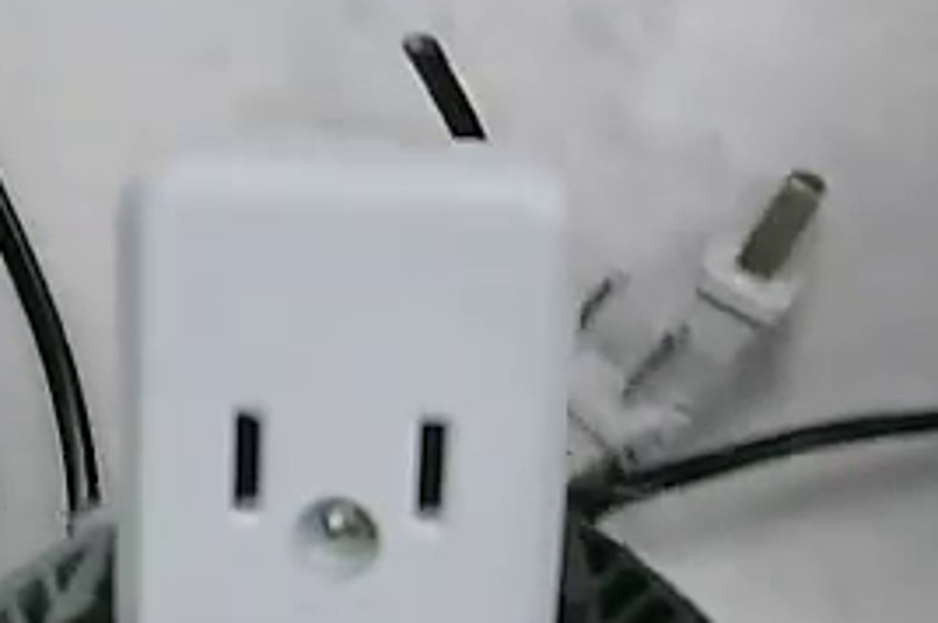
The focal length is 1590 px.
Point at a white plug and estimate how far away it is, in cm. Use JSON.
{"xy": [344, 320], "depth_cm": 10.5}
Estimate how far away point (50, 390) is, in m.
0.253
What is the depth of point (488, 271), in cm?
10.4
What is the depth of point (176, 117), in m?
0.239
